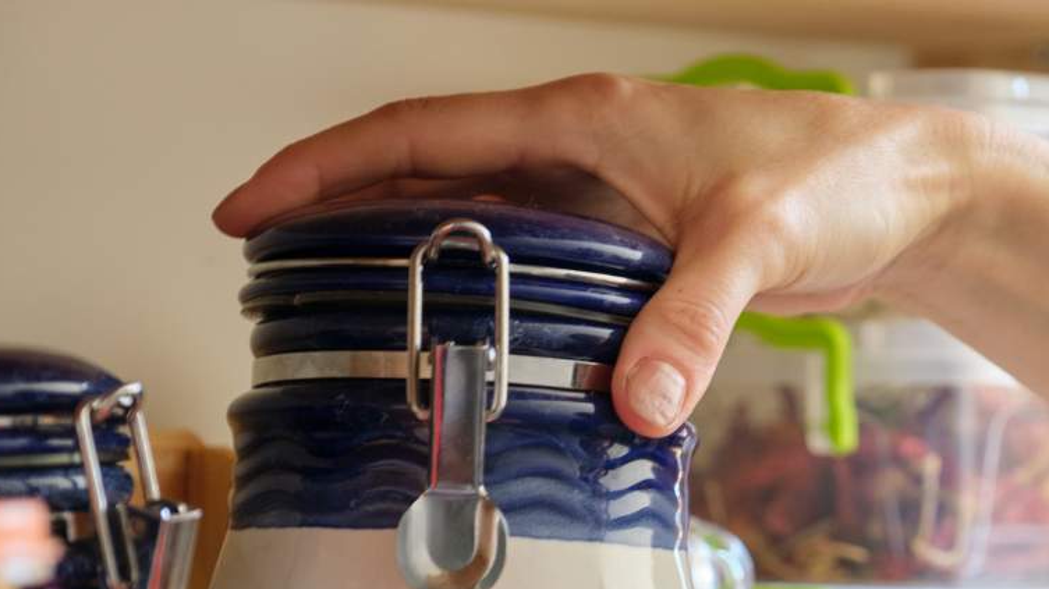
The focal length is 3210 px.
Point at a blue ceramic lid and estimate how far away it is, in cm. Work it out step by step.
Location: (499, 220)
Opposite edges: (252, 237), (666, 248)
Size in the image = √((666 - 252)² + (248 - 237)²) = 414 px
Physical size ≈ 9.7 cm
Distance from the camera = focal length · physical size / size in the image = 3210 · 9.7 / 414 = 75.2 cm
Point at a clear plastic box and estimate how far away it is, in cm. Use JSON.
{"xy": [924, 476], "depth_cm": 101.7}
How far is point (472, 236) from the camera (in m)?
0.736
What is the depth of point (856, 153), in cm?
85.6
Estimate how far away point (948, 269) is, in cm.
91.3
